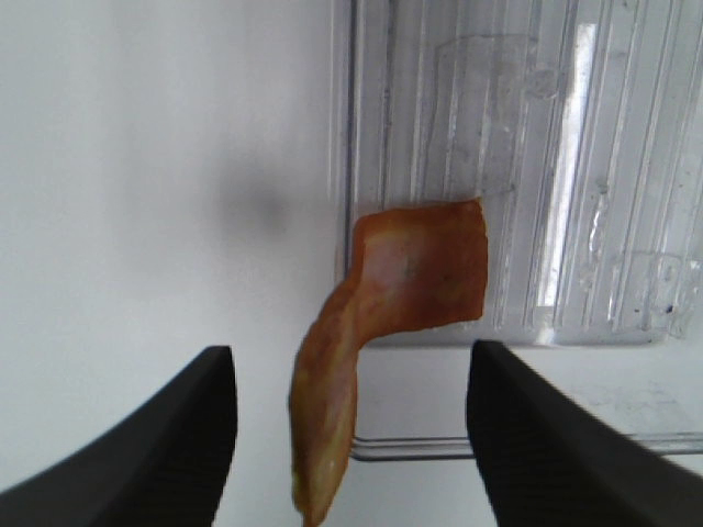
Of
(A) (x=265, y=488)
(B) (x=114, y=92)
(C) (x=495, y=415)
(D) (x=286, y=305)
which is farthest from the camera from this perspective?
(A) (x=265, y=488)

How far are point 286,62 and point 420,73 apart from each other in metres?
0.04

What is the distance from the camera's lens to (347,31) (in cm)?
16.4

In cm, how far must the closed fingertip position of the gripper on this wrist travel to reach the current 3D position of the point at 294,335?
7.3

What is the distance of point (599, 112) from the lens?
0.581 feet

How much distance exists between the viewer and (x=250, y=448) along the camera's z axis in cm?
20.3

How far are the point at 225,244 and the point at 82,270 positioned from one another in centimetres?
4.7

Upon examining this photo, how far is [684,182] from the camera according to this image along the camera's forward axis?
0.610 ft

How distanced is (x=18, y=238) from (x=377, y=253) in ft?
0.38

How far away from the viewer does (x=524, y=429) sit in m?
0.09

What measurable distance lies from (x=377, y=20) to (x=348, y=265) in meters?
0.08

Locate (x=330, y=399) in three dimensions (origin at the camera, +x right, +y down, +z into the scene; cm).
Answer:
(-0.4, 3.2, 10.8)

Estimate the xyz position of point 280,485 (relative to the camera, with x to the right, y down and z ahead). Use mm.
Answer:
(-26, 94, 208)

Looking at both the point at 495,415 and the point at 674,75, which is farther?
the point at 674,75

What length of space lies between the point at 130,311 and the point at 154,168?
0.05m

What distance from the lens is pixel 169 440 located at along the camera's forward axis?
80 mm

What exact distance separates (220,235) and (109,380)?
0.07 metres

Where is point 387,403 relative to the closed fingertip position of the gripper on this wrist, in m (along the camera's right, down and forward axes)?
(0.014, 0.029, 0.081)

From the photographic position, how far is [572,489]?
0.07m

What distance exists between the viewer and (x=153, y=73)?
0.533 ft

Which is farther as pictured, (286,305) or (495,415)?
(286,305)

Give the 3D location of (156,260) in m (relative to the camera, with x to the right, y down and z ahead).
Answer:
(-0.064, 0.007, 0.179)

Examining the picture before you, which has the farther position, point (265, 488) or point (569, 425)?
point (265, 488)

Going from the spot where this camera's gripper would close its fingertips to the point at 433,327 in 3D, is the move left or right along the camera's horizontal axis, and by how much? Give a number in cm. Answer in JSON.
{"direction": "right", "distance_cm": 2.9}

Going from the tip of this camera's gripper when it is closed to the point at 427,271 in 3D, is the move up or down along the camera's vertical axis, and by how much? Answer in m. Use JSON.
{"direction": "up", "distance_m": 0.021}

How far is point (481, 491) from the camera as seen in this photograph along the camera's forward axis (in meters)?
0.22

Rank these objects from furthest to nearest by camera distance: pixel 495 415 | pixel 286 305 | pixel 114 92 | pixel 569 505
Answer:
pixel 286 305 → pixel 114 92 → pixel 495 415 → pixel 569 505
